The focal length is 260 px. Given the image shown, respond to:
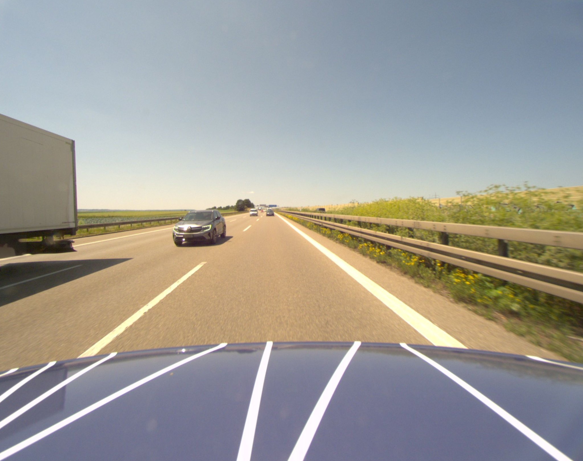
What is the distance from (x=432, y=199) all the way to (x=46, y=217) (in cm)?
5115

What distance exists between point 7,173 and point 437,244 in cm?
1200

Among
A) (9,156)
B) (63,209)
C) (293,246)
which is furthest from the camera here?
(293,246)

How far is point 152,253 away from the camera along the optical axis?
10.3 m

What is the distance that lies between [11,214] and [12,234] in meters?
0.50

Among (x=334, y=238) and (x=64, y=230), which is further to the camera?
(x=334, y=238)

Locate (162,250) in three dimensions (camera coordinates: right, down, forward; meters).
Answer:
(-5.67, 0.84, 10.96)

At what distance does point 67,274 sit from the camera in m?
6.95

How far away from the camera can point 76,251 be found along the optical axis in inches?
318

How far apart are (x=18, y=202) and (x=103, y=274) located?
274 cm

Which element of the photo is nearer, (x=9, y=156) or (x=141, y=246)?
(x=9, y=156)

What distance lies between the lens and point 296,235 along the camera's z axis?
15.9m

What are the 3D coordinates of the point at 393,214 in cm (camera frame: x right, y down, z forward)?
(297, -51, 799)

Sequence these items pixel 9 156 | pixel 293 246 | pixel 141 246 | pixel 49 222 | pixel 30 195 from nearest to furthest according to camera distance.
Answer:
1. pixel 9 156
2. pixel 30 195
3. pixel 49 222
4. pixel 293 246
5. pixel 141 246

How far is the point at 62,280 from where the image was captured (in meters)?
6.32

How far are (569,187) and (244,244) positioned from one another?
104ft

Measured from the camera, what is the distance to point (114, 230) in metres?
21.0

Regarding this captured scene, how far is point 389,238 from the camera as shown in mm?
7923

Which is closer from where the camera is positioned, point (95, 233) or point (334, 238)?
point (334, 238)

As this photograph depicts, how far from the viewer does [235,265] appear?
7792 mm

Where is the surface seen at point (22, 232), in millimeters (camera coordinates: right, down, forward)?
(-6933, 74, 6131)

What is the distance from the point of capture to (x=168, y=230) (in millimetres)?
22750

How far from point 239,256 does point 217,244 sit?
11.9 feet
